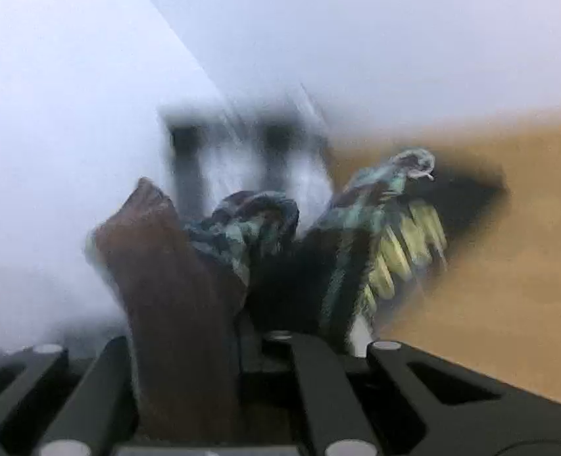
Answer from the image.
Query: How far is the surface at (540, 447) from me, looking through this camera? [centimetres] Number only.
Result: 6
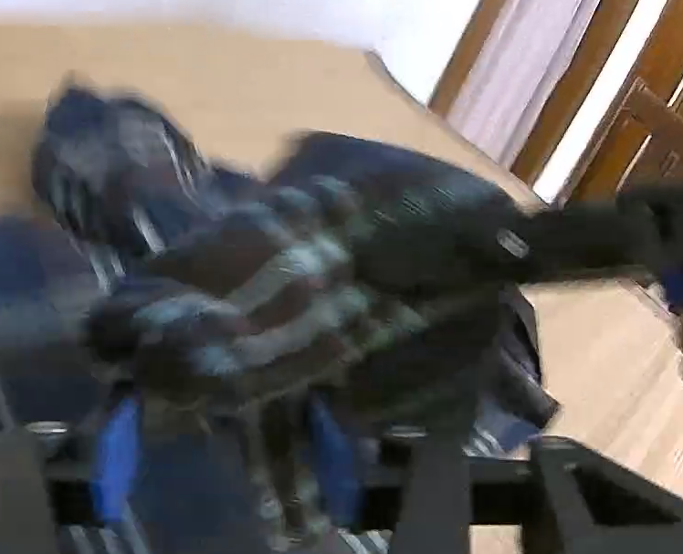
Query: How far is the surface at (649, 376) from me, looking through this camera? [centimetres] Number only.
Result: 68
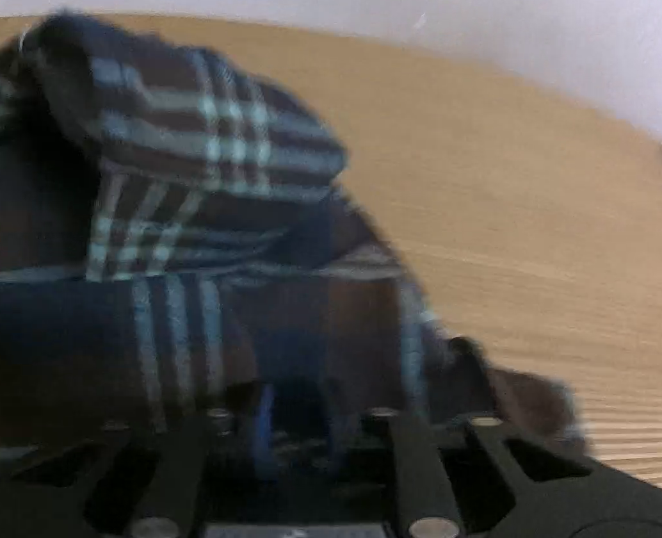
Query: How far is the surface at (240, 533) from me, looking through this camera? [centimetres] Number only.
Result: 5
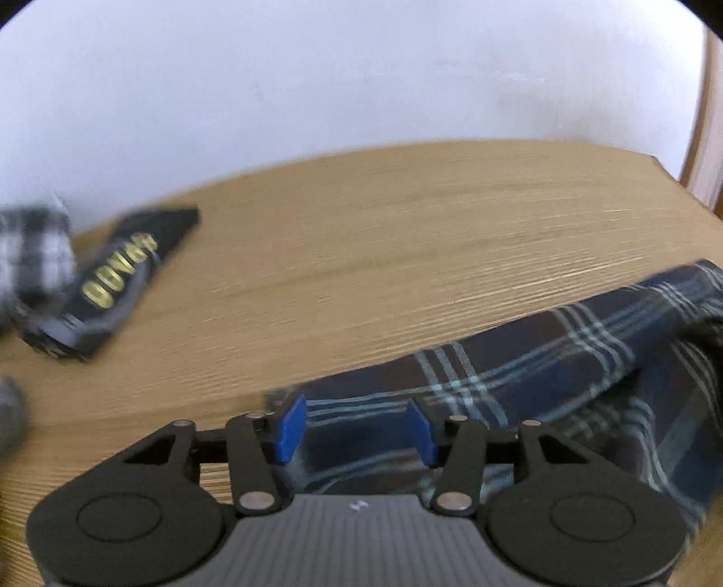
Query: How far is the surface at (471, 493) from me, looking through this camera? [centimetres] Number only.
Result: 6
